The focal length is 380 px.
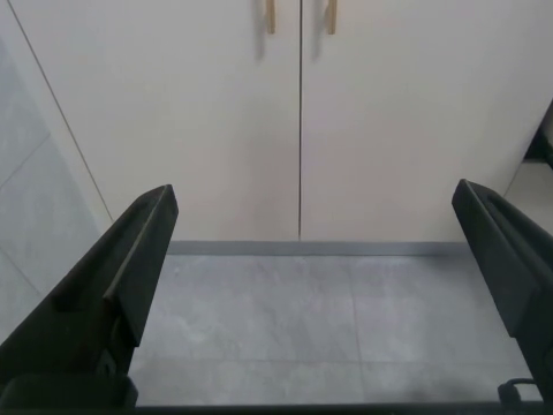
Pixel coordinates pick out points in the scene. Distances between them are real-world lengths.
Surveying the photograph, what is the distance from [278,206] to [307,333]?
0.900ft

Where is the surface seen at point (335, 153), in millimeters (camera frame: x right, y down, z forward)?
(101, -91, 635)

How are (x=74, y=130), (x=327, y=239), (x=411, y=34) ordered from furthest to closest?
(x=327, y=239)
(x=74, y=130)
(x=411, y=34)

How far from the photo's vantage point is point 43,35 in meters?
0.506

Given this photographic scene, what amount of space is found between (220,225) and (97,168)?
24.9 cm

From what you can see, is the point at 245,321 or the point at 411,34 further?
the point at 245,321

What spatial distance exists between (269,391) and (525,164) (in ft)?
2.027

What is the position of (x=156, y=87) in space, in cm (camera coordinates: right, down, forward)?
(-17.7, -17.7, 55.6)

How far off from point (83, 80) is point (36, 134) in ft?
0.375

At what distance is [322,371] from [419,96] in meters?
0.529

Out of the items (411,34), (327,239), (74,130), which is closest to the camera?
(411,34)

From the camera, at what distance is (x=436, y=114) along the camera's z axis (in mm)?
575

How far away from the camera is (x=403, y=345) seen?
75.0 cm

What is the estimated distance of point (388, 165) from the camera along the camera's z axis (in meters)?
0.649

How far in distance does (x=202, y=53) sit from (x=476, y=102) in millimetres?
411

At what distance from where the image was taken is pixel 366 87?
0.547 meters

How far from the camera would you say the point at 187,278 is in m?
0.870

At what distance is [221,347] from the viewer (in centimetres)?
75.6

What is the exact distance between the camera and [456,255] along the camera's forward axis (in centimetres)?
89.5

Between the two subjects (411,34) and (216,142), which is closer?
(411,34)

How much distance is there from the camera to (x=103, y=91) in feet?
1.842

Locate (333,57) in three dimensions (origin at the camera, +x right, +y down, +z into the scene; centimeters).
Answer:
(7.9, -20.9, 51.7)

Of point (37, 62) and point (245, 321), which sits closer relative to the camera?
point (37, 62)
